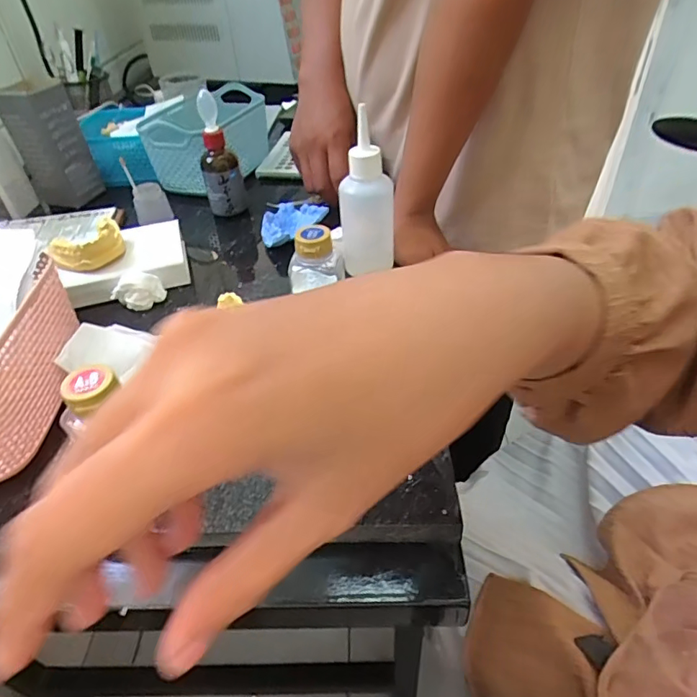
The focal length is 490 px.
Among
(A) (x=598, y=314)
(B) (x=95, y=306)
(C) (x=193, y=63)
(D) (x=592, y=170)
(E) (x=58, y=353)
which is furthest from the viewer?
(C) (x=193, y=63)

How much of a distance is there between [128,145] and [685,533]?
2.665ft

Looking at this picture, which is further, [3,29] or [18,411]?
[3,29]

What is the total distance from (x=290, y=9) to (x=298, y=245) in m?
1.14

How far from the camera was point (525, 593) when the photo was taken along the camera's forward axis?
44.6cm

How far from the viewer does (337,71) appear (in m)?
0.63

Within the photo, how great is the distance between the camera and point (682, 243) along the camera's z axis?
0.26m

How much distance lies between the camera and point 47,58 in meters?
0.92

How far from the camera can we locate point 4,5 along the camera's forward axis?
0.89 metres

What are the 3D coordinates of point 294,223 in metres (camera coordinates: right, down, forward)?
(-0.061, -0.141, 0.551)

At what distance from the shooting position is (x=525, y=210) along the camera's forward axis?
539 millimetres

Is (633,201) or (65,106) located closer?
(65,106)

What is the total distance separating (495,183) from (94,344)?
0.40 m

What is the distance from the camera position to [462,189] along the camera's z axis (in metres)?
0.49

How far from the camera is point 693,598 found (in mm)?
368

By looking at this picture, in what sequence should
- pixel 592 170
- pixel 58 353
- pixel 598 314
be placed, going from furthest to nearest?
pixel 592 170, pixel 58 353, pixel 598 314

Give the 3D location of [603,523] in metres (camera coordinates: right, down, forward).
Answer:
(0.274, 0.188, 0.522)

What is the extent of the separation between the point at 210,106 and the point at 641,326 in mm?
513

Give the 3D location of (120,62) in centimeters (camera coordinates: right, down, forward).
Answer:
(-77.2, -97.0, 165.1)

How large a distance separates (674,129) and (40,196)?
1224 millimetres

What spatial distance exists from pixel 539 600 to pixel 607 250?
35.5cm

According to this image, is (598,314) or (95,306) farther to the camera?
(95,306)

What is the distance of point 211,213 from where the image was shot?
24.08 inches
